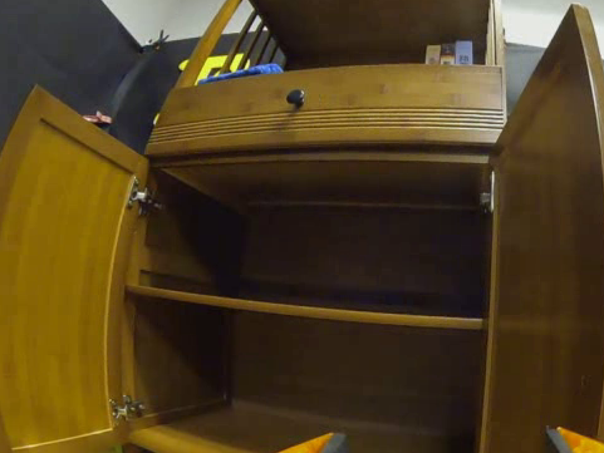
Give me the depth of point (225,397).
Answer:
roughly 81.8 cm
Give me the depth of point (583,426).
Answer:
roughly 12.7 cm
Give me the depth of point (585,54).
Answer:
roughly 16.8 cm
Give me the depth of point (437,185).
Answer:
roughly 57.9 cm
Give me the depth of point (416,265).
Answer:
roughly 77.4 cm
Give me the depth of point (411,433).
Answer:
roughly 67.9 cm
